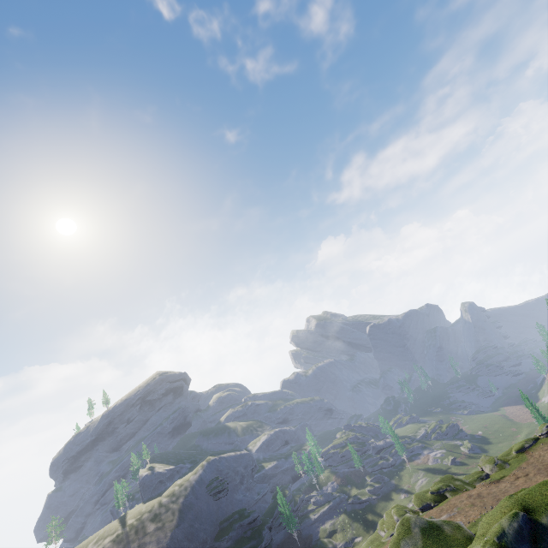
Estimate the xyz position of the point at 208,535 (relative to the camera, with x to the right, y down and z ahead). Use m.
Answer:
(-19.05, 76.08, 79.69)

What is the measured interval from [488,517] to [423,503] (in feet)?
81.8

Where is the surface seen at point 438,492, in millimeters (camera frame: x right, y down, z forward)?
(28518, 37851, 47406)

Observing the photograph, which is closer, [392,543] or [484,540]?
[484,540]

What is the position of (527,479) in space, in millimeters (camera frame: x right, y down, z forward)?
(41608, 33610, 44906)

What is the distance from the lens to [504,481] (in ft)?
152

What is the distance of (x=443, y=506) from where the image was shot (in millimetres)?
44156

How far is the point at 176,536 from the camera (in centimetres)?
7638

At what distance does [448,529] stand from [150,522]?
86.3 metres

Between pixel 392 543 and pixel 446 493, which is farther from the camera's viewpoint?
pixel 446 493

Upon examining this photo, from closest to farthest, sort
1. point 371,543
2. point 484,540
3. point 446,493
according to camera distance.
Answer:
1. point 484,540
2. point 446,493
3. point 371,543

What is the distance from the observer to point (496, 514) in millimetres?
26984

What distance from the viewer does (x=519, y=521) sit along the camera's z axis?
2497cm

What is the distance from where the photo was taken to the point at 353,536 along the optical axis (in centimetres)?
7875

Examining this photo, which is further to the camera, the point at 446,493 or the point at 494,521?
the point at 446,493

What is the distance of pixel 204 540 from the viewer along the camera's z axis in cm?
7812

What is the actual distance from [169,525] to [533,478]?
88870 mm

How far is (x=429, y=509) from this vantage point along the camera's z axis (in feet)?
151

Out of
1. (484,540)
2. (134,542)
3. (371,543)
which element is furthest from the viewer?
(134,542)

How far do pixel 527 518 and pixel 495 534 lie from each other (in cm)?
336

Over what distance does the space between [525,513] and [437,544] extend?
928cm

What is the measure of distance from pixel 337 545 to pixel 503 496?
59.1 m

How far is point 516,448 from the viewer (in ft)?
175
